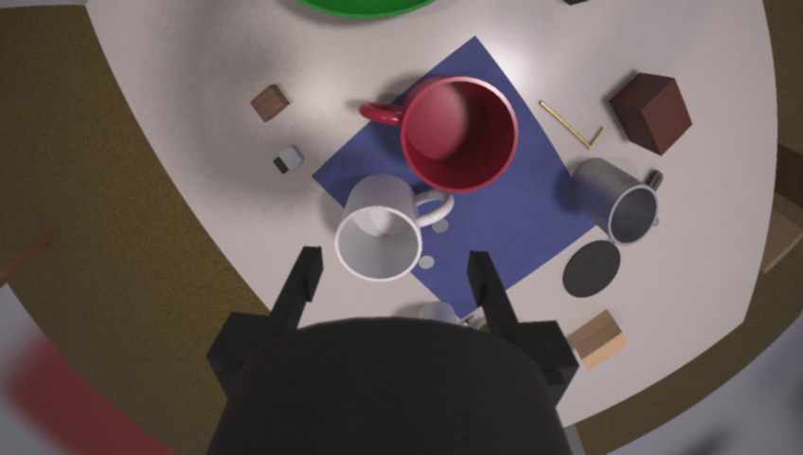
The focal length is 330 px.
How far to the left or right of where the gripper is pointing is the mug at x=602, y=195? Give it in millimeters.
I'd say 199 millimeters right.
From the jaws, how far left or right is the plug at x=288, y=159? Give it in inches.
4.4 inches left.
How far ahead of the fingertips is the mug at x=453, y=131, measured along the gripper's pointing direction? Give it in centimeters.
18.9 centimeters from the fingertips.
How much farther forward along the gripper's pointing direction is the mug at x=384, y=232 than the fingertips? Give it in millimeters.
Estimated 192 millimeters.
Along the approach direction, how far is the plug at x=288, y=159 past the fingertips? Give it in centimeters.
Estimated 18.4 centimeters.
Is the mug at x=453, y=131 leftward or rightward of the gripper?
Right, I think.
